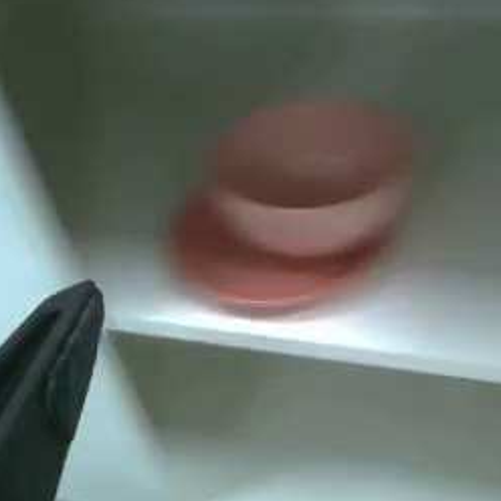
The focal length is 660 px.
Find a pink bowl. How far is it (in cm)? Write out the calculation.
Position in the image: (312, 156)
Endpoints: (215, 178), (407, 178)
Size in pixels = 407 - 215 = 192 px
True size: about 12.8 cm
Distance = focal length * true size / size in pixels = 660 * 12.8 / 192 = 44.0 cm
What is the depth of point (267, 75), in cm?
63.3
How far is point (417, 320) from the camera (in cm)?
43.0
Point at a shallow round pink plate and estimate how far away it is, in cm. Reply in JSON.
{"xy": [259, 281], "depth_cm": 44.4}
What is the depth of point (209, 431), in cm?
70.8
